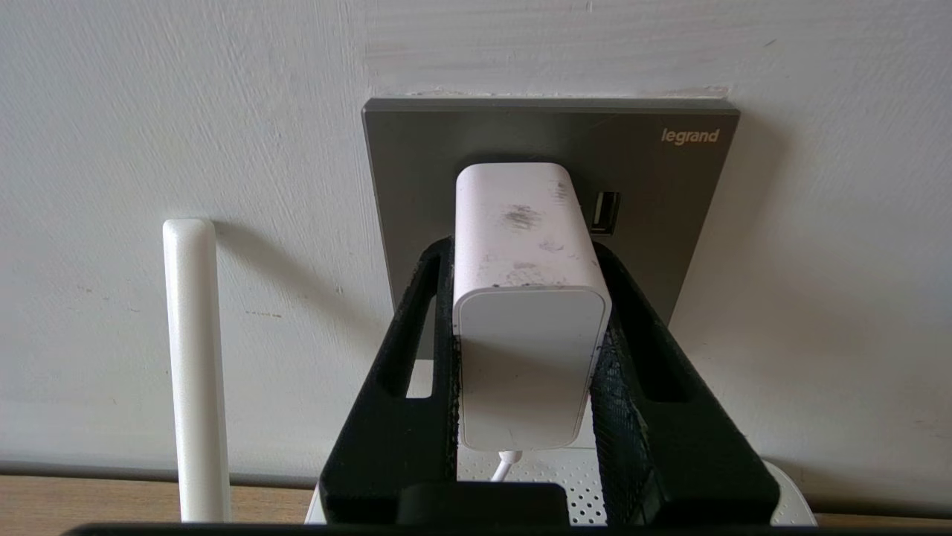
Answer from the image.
[INFO] the adapter near (525, 298) width (real) (cm): 3
[INFO] the adapter near (525, 298) estimated length (cm): 7
[INFO] the adapter near (525, 298) z-depth (cm): 9
[INFO] distance camera to the socket near (550, 141) (cm): 12
[INFO] d(the adapter near (525, 298), the socket near (550, 141)) (cm): 5
